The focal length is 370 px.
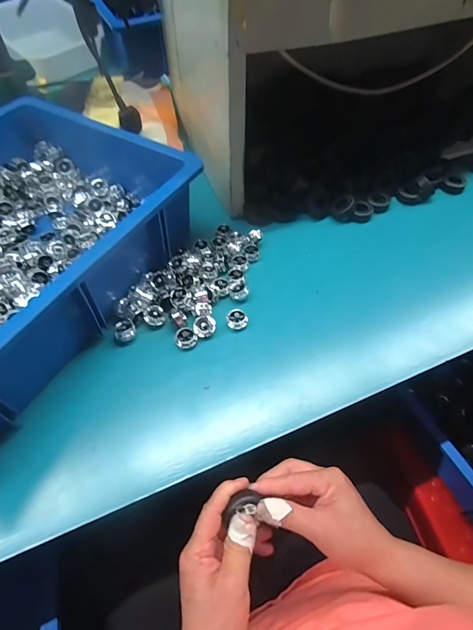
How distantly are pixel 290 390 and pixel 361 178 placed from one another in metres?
0.39

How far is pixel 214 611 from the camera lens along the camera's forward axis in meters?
0.29

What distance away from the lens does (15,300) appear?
16.24 inches

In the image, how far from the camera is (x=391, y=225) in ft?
1.86

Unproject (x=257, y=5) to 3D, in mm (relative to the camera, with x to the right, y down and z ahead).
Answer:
(21, -306, 368)

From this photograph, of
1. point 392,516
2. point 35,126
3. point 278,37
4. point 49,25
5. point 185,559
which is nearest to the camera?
point 185,559

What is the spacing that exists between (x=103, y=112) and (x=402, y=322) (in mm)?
557

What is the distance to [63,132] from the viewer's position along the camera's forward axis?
0.55 metres

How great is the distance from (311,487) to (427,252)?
1.285ft

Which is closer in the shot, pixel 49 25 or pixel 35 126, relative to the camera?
pixel 35 126

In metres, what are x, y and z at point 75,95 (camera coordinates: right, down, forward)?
(-0.308, -0.422, 0.714)

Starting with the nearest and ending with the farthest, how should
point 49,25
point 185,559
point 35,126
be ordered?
point 185,559, point 35,126, point 49,25

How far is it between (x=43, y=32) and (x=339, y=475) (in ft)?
3.26

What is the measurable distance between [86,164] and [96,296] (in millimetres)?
290

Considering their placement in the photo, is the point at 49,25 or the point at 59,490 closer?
the point at 59,490

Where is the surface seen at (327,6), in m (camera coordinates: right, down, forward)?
(0.096, -0.324, 0.392)

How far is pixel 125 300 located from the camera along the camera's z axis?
442 millimetres

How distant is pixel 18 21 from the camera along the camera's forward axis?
759 millimetres

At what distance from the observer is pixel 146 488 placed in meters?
0.34

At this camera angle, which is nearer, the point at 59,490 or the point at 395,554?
the point at 395,554

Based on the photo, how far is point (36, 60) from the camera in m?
0.74

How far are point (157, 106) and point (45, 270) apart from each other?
38.7 centimetres

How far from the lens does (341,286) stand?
0.49 meters
